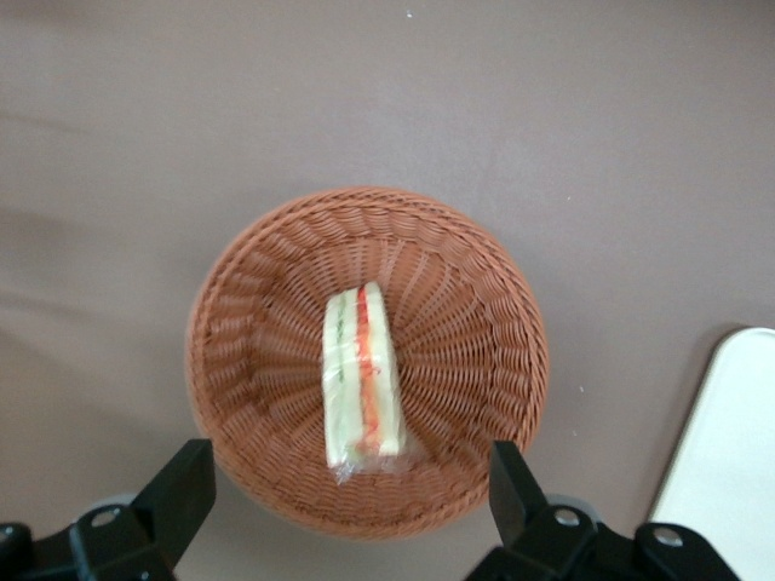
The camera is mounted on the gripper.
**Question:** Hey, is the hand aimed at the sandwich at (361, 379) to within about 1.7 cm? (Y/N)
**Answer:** N.

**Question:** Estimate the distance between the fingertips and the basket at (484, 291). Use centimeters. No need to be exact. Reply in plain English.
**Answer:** The gap between the jaw tips and the basket at (484, 291) is about 25 cm.

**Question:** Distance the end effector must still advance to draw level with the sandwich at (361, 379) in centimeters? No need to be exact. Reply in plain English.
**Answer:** The forward distance from the fingertips along the gripper's axis to the sandwich at (361, 379) is 17 cm.

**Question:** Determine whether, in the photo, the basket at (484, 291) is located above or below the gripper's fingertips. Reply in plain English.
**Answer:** The basket at (484, 291) appears above the gripper's fingertips in the photo.

